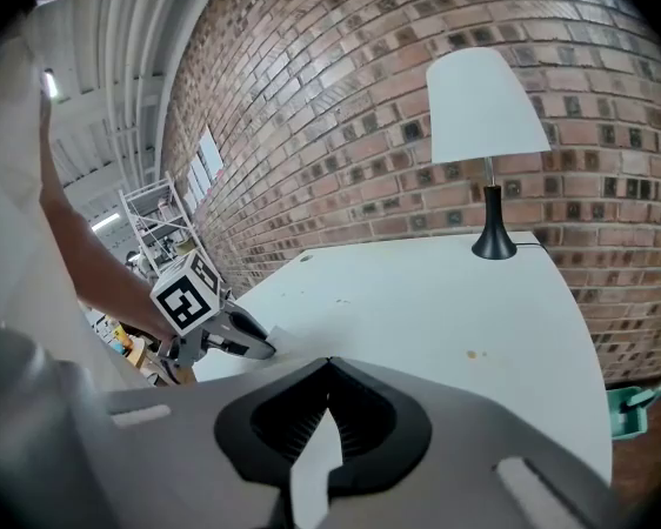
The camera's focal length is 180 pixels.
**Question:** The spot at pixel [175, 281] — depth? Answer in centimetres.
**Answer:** 16.3 cm

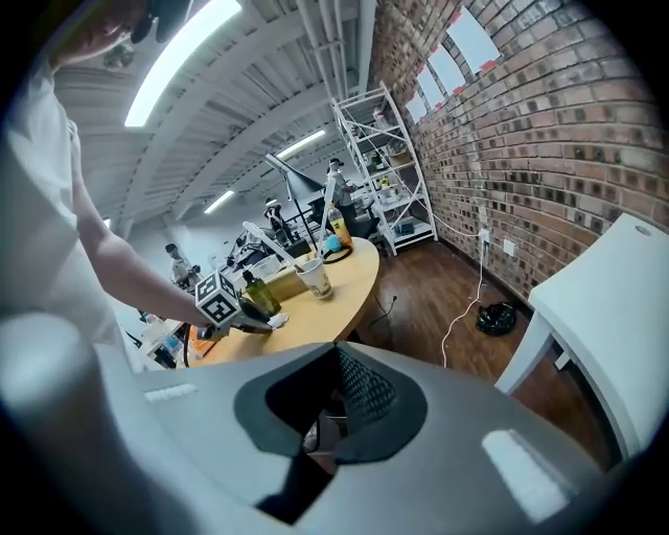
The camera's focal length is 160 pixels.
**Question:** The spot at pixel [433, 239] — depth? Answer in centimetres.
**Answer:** 191.8 cm

